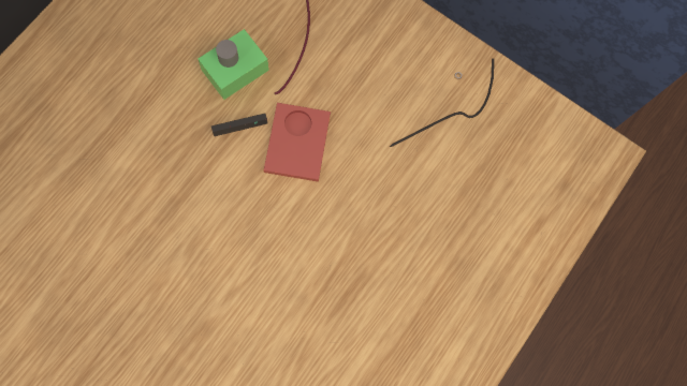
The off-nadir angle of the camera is 15°.
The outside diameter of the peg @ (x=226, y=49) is 1.1 inches.
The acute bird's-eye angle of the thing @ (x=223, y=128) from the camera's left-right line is 16°.
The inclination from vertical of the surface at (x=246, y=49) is 90°.
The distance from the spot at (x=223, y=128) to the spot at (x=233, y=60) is 3.6 inches.
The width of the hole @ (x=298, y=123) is 1.5 inches.
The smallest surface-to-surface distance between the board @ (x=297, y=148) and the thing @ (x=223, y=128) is 0.3 inches.
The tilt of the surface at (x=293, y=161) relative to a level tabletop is 0°.
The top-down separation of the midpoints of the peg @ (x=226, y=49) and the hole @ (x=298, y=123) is 5.0 inches.
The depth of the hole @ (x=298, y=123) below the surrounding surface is 0.3 inches.
